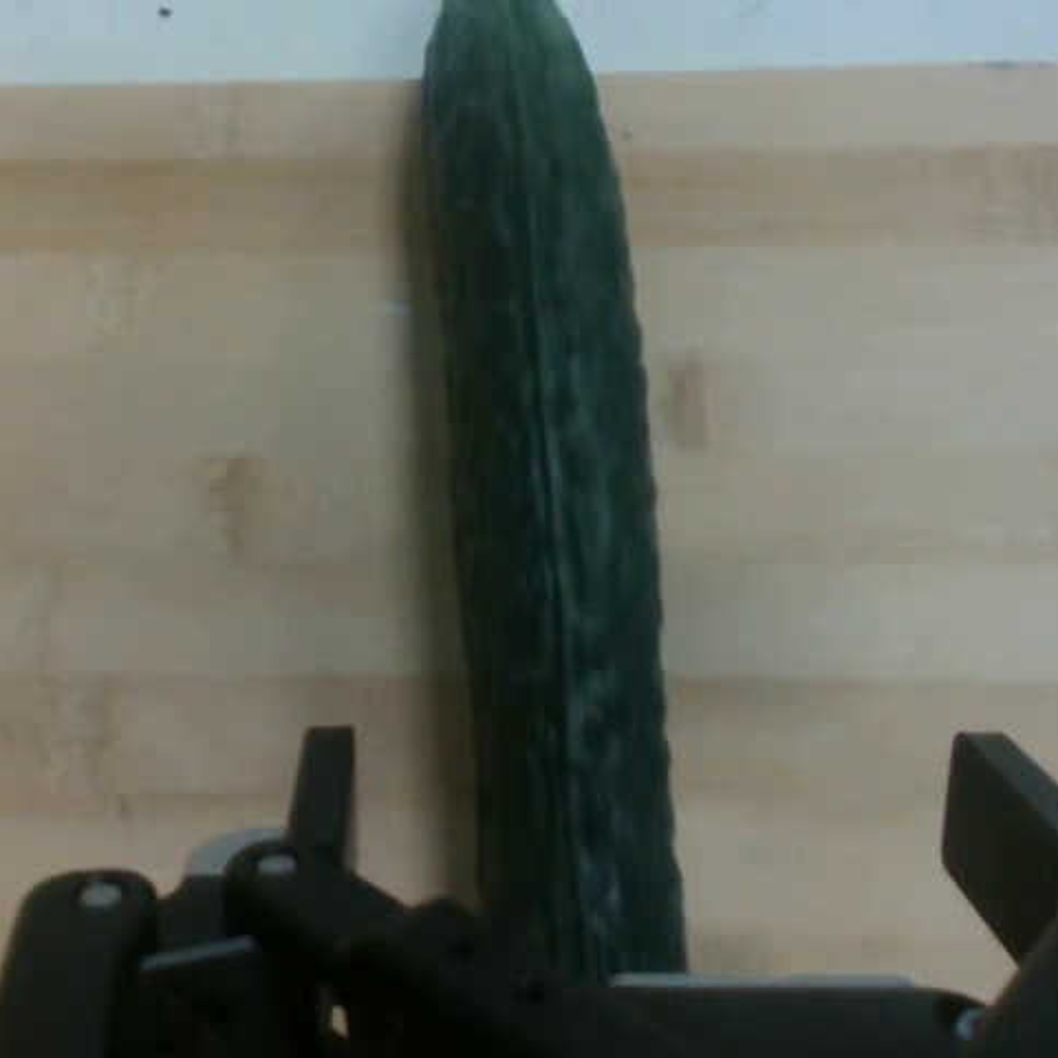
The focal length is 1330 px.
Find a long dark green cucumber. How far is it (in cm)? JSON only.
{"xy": [545, 380], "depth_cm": 23.3}
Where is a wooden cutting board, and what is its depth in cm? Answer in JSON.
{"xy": [100, 340], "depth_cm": 29.0}
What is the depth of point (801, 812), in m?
0.259
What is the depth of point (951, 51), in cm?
30.6
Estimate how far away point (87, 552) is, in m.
0.278
